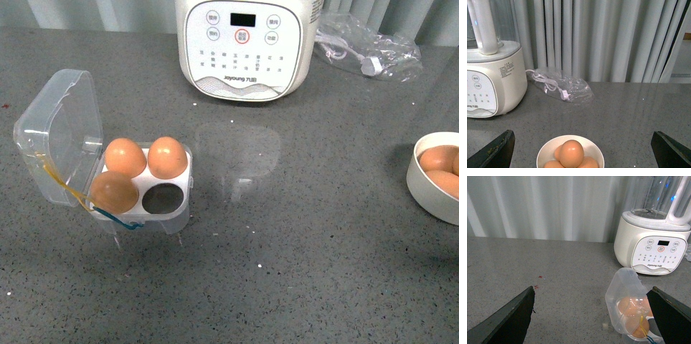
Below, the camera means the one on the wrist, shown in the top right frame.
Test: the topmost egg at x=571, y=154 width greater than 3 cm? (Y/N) Y
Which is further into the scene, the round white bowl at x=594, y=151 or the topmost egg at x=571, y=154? The round white bowl
